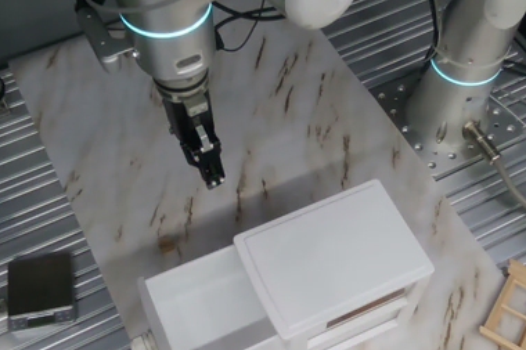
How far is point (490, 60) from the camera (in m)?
1.032
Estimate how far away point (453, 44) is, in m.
1.022
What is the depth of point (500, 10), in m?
0.925
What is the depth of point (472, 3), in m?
0.944
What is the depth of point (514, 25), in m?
0.983
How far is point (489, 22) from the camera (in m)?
0.955
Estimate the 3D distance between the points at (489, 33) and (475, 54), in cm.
4.7
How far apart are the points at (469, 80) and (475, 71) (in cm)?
2.4
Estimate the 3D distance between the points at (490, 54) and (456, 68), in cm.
6.0
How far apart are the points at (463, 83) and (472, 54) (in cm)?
6.8
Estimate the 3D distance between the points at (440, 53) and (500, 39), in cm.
10.2
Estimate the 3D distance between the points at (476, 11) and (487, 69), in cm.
12.9
